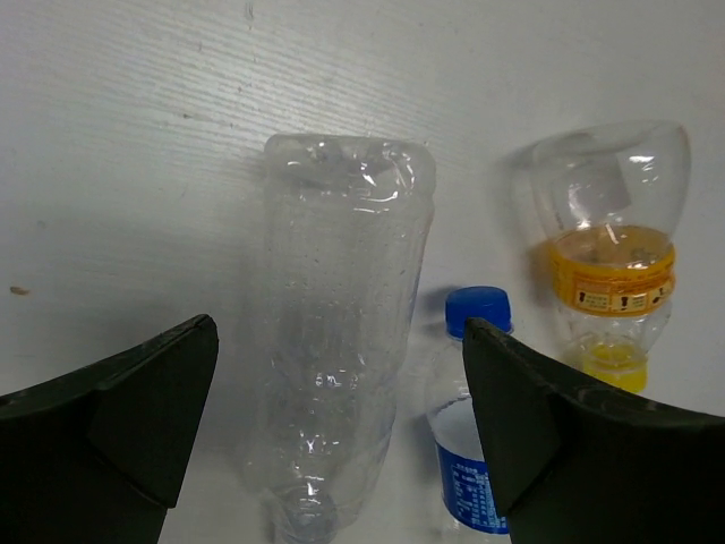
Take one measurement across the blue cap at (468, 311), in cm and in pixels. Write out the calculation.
True span ≈ 3.0 cm
Edge pixels: (446, 314), (510, 307)
Span in pixels = √((510 − 446)² + (314 − 307)²) = 64 px
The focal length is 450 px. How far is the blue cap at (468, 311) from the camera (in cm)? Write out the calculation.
Distance = focal length × true span / span in pixels = 450 × 3.0 / 64 = 21.1 cm
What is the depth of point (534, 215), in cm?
24.6
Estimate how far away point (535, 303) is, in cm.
25.7
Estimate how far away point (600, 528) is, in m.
0.070
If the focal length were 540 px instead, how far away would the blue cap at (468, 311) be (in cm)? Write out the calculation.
Distance = focal length × true span / span in pixels = 540 × 3.0 / 64 = 25.3 cm
